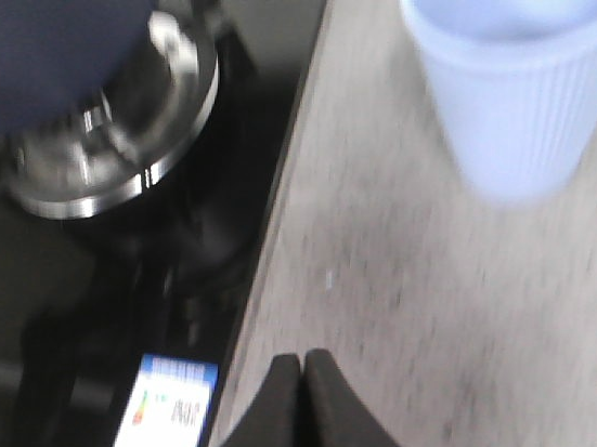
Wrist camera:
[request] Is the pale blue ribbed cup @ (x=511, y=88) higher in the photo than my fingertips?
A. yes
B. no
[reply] A.
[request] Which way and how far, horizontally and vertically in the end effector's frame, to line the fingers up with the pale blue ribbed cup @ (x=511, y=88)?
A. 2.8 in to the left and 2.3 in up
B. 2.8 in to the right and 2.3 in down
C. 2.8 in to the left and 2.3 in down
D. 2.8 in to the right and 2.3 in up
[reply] D.
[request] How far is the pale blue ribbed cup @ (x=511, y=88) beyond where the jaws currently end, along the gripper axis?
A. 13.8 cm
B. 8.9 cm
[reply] B.
